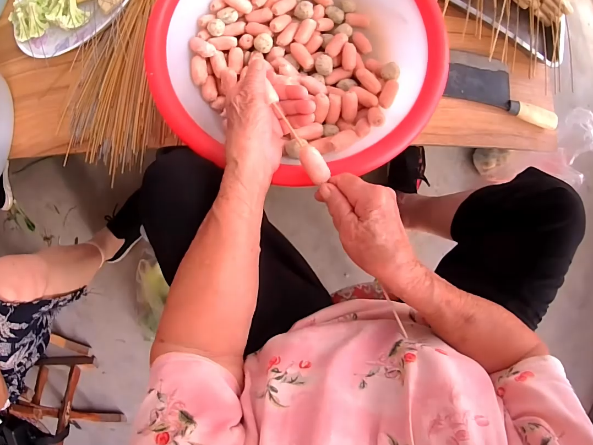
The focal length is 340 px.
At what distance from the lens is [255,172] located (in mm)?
317

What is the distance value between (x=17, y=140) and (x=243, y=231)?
0.553 meters

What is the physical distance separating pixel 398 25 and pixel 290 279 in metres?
0.373

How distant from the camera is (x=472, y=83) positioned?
1.476 feet

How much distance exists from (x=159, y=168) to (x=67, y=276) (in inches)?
11.77

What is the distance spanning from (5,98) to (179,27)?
407 millimetres

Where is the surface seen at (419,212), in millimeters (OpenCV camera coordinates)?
(237, -16, 619)

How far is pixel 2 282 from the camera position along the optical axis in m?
0.314

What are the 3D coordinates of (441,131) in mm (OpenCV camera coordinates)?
(223, -133, 469)

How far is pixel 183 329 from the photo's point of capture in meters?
0.291

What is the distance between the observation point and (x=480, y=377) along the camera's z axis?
24.8 centimetres

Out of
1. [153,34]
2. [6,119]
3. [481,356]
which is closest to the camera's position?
[481,356]

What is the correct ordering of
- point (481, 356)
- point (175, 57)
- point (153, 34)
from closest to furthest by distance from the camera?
point (481, 356) < point (153, 34) < point (175, 57)

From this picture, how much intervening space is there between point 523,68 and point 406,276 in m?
0.445

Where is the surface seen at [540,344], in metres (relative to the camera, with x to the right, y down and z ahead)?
(0.257, 0.131, 0.269)

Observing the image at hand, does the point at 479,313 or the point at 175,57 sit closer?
the point at 479,313

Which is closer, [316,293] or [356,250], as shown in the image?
[356,250]

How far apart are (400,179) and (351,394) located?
514 mm

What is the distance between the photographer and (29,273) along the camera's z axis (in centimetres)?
35.4

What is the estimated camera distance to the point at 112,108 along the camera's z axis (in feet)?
1.541

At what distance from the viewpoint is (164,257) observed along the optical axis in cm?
34.0

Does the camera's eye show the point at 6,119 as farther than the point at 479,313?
Yes

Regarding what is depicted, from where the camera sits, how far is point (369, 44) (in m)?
0.443
